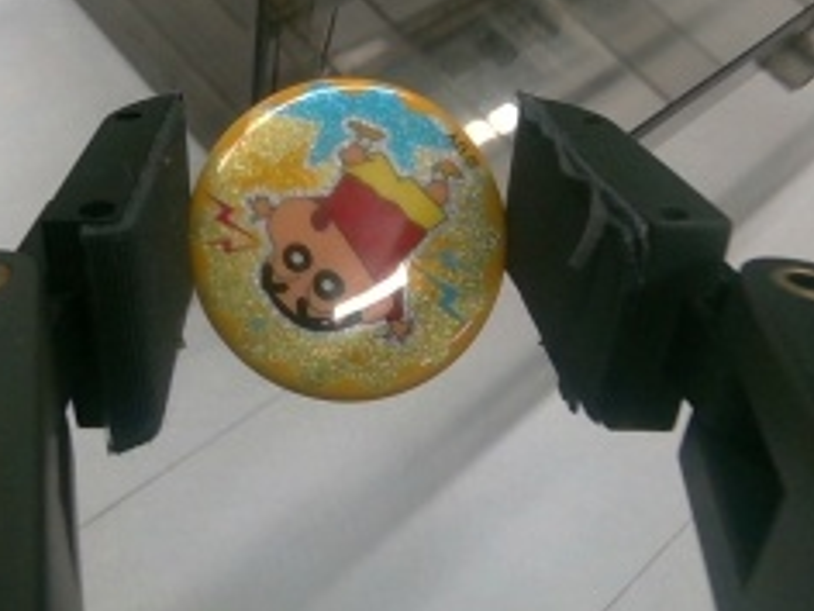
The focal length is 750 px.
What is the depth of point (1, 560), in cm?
4.8
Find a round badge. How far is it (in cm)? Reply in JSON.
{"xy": [346, 205], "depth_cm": 9.2}
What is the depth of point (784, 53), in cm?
18.5
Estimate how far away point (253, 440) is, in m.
0.202
